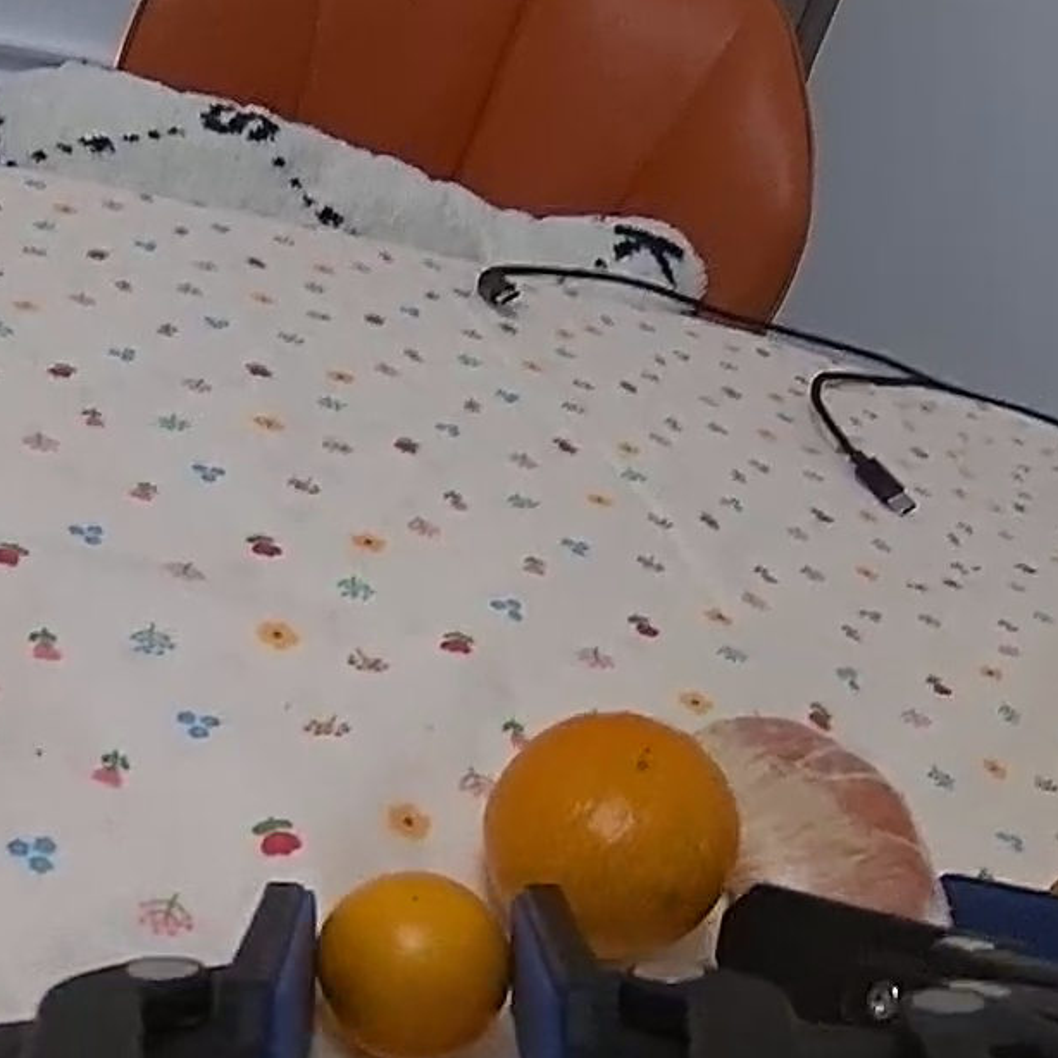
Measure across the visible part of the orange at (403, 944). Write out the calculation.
True size: about 2.3 cm
Opposite edges: (371, 880), (456, 1050)
Apparent size = sqrt((456 - 371)^2 + (1050 - 880)^2) = 190 px
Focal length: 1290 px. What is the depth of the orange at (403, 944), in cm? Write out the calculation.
Distance = focal length * true size / apparent size = 1290 * 2.3 / 190 = 15.6 cm
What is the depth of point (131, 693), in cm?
21.2
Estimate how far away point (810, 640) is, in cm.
30.7
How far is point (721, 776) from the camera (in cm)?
19.4
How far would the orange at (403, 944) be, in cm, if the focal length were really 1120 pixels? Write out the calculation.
Distance = focal length * true size / apparent size = 1120 * 2.3 / 190 = 13.6 cm
